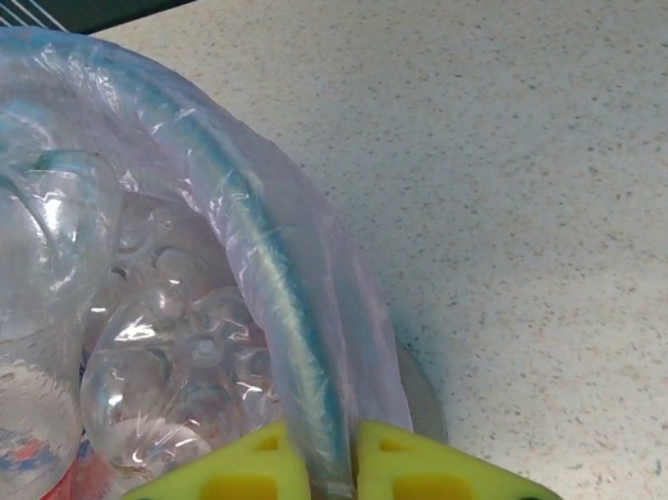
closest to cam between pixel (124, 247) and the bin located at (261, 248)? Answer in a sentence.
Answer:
The bin located at (261, 248) is nearer.
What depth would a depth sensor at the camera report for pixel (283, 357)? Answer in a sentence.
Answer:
The camera is 81 millimetres from pixel (283, 357).
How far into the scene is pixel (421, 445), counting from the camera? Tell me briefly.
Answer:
Estimated at 77 millimetres.
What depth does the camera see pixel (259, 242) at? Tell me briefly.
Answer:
Depth: 86 millimetres.
